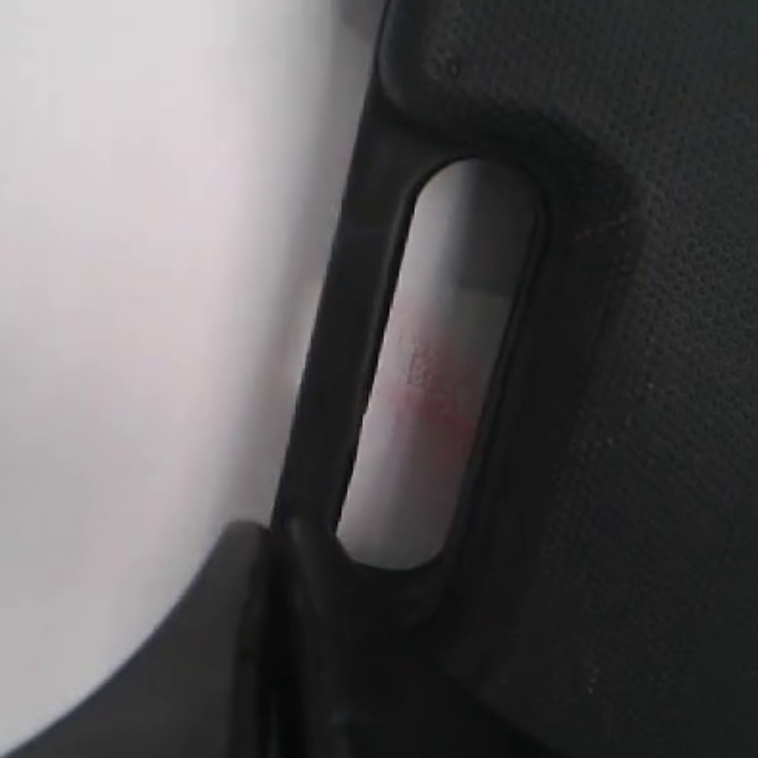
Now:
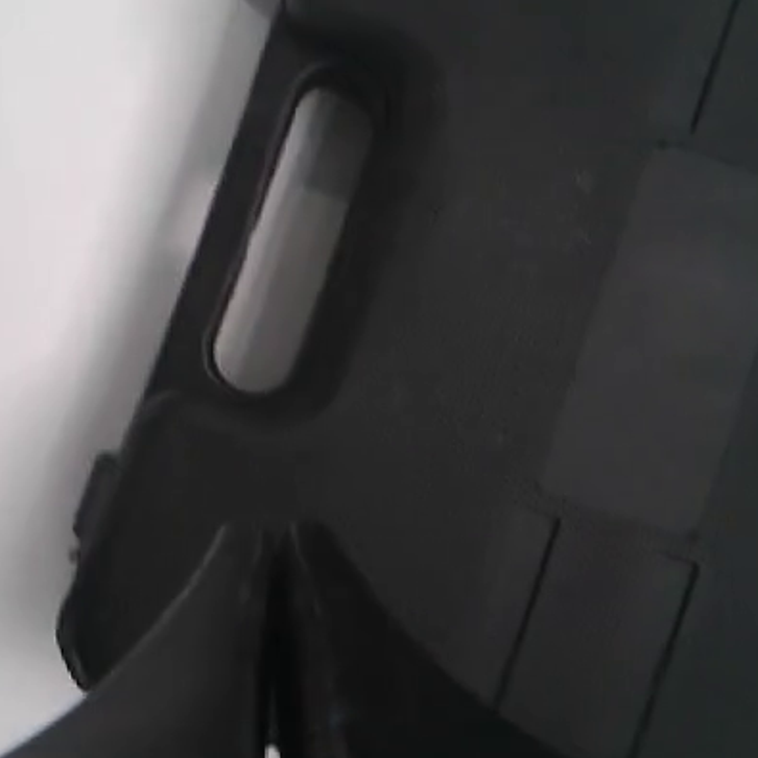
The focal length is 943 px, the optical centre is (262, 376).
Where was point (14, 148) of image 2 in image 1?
out of view
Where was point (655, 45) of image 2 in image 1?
out of view
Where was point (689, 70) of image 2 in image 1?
out of view
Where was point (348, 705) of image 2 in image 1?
on the gripper
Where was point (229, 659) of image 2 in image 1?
on the gripper
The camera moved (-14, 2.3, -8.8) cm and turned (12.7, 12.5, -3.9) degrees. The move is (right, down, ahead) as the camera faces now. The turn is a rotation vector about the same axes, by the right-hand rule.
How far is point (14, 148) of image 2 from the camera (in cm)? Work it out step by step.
Match in image 1: out of view, so can't triangulate
Depth by eye ≈ 28.9 cm
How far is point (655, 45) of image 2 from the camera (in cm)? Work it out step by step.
Match in image 1: out of view, so can't triangulate
Depth by eye ≈ 25.9 cm
